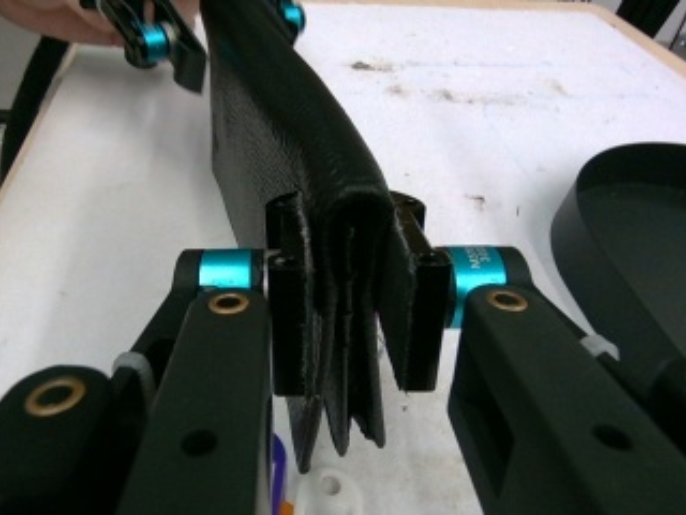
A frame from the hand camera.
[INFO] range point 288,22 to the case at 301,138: 5.7in
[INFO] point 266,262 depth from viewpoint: 3.4in
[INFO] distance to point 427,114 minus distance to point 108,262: 5.0in
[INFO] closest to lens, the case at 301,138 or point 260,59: The case at 301,138
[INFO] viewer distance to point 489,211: 10.4in
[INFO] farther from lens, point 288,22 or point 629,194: Point 629,194
